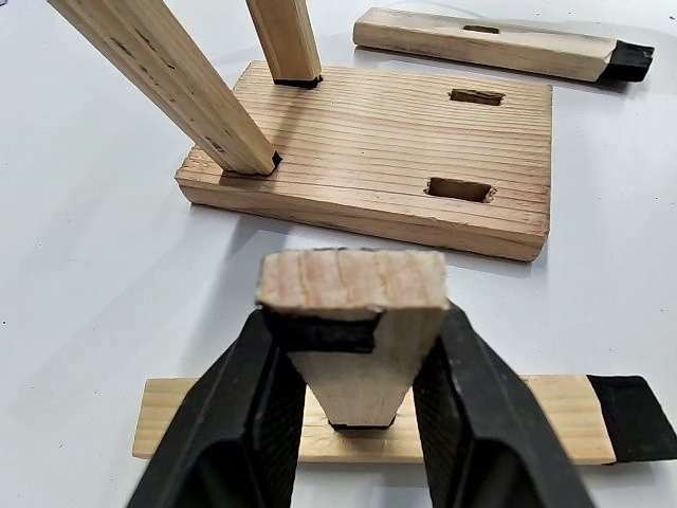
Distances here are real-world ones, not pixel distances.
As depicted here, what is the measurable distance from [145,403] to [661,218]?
0.947 feet

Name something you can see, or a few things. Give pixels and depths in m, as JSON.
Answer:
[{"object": "short crossbar", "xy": [353, 327], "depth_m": 0.059}]

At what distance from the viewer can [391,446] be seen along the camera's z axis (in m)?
0.116

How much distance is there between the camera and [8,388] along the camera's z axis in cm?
16.5

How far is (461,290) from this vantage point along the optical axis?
0.168 meters

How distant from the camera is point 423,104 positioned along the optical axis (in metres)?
0.211

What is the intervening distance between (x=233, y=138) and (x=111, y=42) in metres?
0.057

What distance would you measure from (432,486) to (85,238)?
0.783 ft

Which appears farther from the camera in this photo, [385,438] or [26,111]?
[26,111]

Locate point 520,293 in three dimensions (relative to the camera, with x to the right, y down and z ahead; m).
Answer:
(0.088, 0.010, 0.167)

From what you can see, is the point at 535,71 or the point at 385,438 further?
the point at 535,71

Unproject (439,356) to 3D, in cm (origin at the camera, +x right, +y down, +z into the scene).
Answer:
(1.8, 1.7, 6.6)

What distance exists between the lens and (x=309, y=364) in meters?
0.067

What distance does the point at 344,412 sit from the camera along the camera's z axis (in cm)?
9.5

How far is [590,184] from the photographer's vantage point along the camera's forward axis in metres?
0.198

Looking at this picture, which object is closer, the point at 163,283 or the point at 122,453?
the point at 122,453

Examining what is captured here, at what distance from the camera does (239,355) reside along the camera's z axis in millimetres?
66

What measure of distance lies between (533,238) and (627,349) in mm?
68
